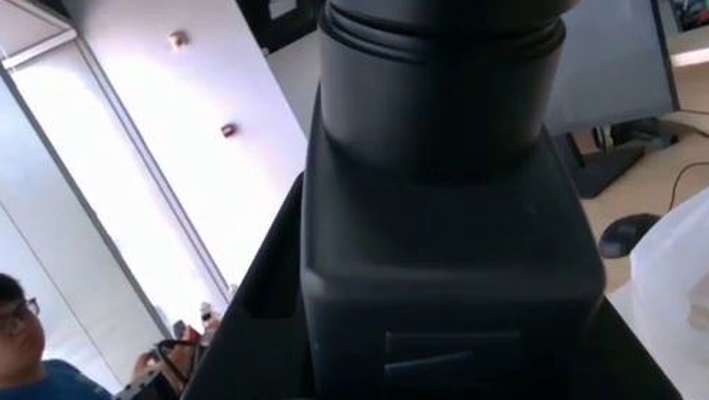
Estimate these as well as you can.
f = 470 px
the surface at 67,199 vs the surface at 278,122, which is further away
the surface at 278,122
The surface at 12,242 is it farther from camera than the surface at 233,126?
nope
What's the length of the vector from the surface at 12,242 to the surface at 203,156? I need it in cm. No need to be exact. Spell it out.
one hundred fifty-five centimetres
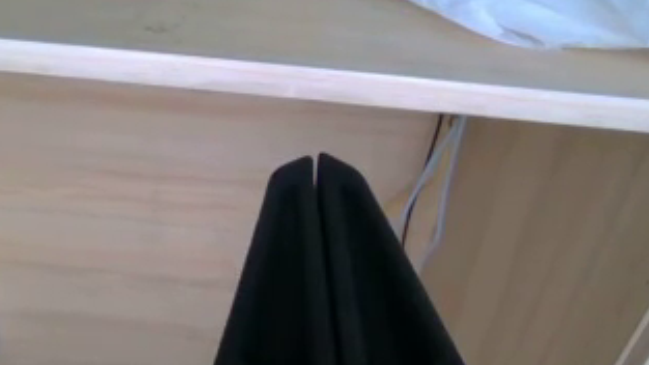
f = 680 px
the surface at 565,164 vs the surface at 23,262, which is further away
the surface at 23,262
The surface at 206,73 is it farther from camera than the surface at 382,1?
nope
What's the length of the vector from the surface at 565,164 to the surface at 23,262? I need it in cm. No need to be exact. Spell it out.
eighty-four centimetres
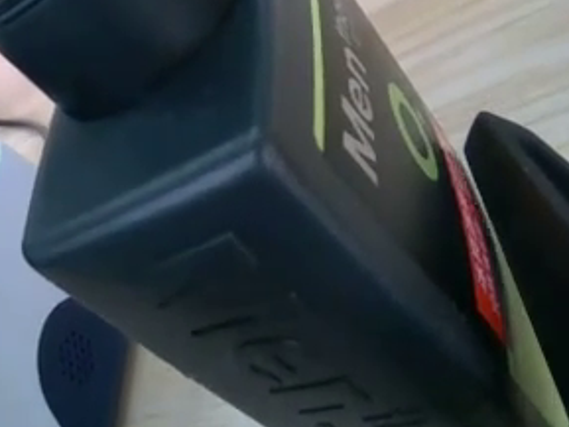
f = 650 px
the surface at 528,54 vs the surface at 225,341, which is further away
the surface at 528,54
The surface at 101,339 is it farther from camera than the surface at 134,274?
yep
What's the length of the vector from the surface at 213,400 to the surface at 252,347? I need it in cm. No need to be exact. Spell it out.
ten centimetres
